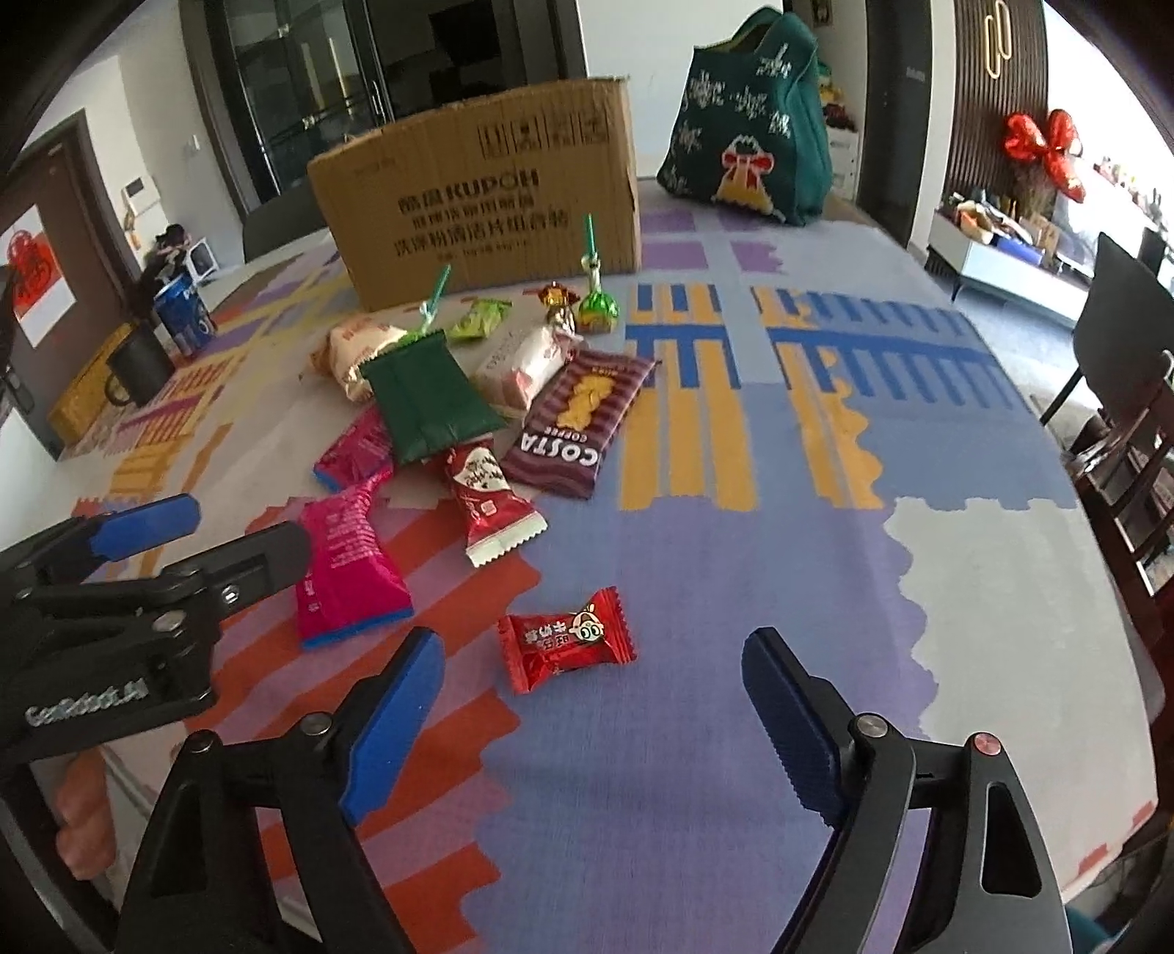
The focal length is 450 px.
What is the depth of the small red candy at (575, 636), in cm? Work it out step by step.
Real size ≈ 4.1 cm
Opposite edges: (503, 658), (626, 621)
Size in the image = √((626 − 503)² + (658 − 621)²) = 128 px
Distance = focal length × real size ÷ size in the image = 450 × 4.1 ÷ 128 = 14.4 cm
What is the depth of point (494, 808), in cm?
11.8
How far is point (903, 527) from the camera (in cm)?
15.9
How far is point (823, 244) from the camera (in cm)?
32.2
